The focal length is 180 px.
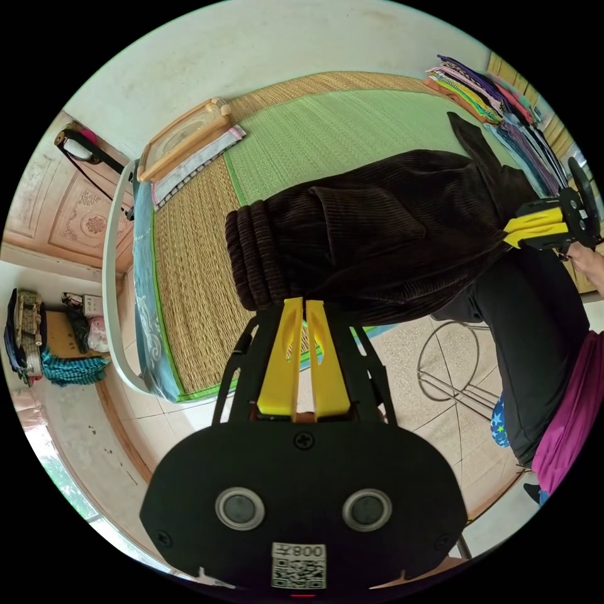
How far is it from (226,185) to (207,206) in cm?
12.1

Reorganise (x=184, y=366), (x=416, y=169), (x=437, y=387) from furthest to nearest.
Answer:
(x=437, y=387) > (x=184, y=366) > (x=416, y=169)

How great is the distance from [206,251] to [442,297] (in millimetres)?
822

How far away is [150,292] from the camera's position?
2.004 feet

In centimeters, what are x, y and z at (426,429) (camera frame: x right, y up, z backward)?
(123.2, -122.5, -126.6)

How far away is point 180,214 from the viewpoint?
2.074 ft

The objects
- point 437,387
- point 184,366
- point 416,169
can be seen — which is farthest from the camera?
point 437,387

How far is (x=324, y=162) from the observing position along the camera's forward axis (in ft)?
1.84

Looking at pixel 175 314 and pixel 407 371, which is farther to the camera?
pixel 407 371

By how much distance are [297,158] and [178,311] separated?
30.52 inches

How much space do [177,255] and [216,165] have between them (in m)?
0.49

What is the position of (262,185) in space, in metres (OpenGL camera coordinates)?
(-0.165, 0.480, -0.585)

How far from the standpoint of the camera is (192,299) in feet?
1.90

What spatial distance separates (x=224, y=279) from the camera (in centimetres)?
56.9

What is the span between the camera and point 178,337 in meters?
0.57

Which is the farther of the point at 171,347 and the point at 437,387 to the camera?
the point at 437,387

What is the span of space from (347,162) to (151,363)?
3.847ft

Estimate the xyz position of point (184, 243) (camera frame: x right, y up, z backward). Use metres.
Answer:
(-0.501, 0.271, -0.612)

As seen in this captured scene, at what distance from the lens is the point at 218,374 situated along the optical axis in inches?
20.90

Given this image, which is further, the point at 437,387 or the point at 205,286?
the point at 437,387

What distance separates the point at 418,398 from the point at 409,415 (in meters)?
0.19

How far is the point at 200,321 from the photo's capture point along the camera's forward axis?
56.4cm

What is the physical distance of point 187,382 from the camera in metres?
0.53
